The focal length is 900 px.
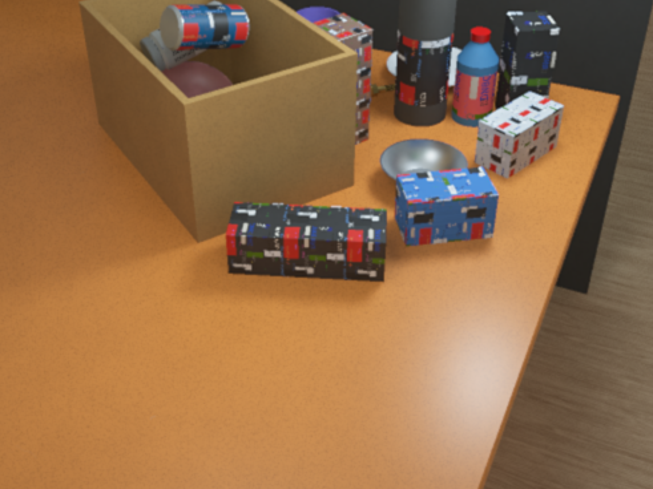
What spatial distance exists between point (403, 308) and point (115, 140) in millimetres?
584

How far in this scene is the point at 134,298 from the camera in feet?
3.761

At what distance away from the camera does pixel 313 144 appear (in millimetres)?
1253

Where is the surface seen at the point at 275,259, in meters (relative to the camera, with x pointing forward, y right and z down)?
(1.163, -0.066, 0.020)

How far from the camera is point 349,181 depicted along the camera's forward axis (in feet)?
4.377

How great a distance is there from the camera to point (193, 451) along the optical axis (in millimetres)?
960

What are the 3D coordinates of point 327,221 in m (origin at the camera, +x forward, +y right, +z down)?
(1.167, 0.001, -0.031)

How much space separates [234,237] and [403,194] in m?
0.238

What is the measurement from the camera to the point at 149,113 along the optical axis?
1.228 meters

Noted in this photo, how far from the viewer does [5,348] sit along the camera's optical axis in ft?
3.525

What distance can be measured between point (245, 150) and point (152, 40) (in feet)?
0.982

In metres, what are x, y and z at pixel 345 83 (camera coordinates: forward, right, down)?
(1.224, 0.026, -0.223)

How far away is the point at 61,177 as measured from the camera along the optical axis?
4.460 ft

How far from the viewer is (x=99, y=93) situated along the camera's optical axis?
4.658 feet

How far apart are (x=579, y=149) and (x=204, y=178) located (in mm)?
617

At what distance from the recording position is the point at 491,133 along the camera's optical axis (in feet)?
4.403
